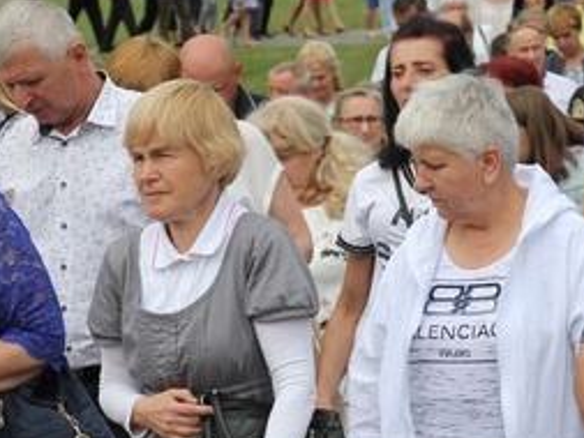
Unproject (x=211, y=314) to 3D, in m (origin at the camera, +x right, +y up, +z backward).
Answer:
(-0.19, -0.22, -6.56)

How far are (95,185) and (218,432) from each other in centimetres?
134

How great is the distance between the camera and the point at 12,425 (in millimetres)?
6780

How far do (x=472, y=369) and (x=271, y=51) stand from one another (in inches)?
1396

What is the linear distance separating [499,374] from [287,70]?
236 inches

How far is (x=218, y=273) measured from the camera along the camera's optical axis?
6600 mm

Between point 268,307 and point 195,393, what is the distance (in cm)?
27

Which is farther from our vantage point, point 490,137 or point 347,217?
point 347,217

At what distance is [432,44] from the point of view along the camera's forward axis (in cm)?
804

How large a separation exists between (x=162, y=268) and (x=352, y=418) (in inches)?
24.4

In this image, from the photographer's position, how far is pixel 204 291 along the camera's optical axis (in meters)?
6.59

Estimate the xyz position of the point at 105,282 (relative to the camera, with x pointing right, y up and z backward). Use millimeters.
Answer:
(-450, -154, -6765)

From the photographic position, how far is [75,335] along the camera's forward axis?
762 centimetres

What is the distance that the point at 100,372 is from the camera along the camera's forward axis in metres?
7.39

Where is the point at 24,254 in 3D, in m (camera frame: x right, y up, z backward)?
(-0.65, -0.09, -6.82)

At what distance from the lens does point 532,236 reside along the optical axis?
6636mm

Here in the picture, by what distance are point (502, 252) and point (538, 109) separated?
1704mm

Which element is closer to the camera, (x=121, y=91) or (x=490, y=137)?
(x=490, y=137)

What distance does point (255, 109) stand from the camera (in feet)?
34.7

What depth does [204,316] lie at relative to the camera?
656 cm

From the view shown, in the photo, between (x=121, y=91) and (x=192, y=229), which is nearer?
(x=192, y=229)
